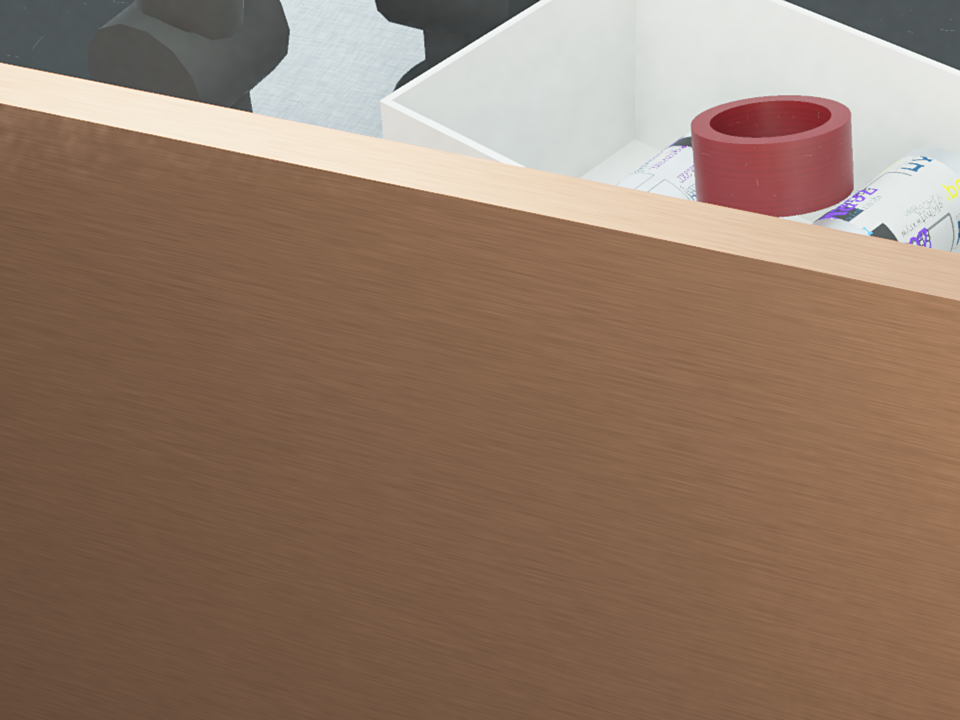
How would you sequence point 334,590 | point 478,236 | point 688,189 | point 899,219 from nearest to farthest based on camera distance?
point 478,236
point 334,590
point 899,219
point 688,189

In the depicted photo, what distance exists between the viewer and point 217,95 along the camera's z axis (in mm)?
1291

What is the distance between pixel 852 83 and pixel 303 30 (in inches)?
20.86

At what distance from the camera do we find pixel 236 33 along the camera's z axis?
1.300 metres

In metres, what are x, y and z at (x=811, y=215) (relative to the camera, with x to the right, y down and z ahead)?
(0.241, -0.105, 1.379)

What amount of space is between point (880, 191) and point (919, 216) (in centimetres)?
2.9

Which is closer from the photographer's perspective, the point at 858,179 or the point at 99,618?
the point at 99,618

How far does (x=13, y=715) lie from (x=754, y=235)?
0.478 m

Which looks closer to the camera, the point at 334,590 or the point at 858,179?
the point at 334,590

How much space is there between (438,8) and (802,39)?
0.866 ft

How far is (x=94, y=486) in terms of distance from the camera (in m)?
0.722

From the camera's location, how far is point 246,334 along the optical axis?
0.632 m

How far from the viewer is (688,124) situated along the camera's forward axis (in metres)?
1.419

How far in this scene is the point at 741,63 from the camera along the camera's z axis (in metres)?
1.348

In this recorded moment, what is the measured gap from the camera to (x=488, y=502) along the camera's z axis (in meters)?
0.640

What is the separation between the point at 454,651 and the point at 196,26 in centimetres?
68.4

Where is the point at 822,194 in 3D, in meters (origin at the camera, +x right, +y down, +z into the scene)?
(0.210, -0.102, 1.166)

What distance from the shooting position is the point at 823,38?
1282 millimetres

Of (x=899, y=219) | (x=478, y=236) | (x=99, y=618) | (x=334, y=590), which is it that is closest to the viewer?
(x=478, y=236)

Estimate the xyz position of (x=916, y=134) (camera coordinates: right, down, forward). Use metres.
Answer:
(0.292, -0.151, 1.269)

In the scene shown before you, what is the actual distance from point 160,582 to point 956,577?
1.049 feet

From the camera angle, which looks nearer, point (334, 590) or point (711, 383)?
point (711, 383)

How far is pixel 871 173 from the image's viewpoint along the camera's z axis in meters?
1.316
